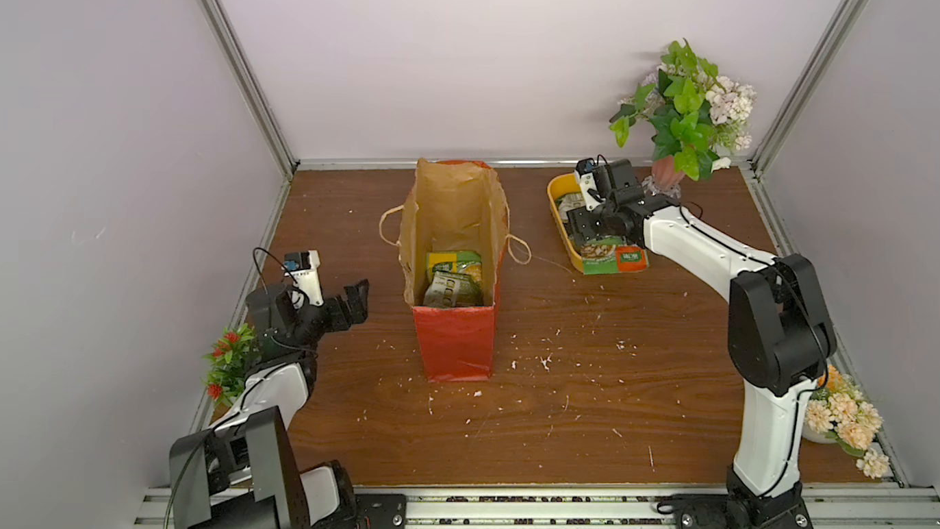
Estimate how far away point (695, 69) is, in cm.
93.0
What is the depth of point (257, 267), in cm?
67.4
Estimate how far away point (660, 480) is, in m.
0.798
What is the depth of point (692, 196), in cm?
116.0
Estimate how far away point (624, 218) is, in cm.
72.9
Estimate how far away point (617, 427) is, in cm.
83.6
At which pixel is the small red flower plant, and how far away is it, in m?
(234, 354), 0.757 m
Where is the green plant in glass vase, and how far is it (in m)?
(687, 103), 0.888 m
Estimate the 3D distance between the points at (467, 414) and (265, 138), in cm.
78.0
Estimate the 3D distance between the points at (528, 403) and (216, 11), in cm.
92.1
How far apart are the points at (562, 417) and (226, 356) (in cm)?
54.7
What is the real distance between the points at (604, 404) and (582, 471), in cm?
11.6
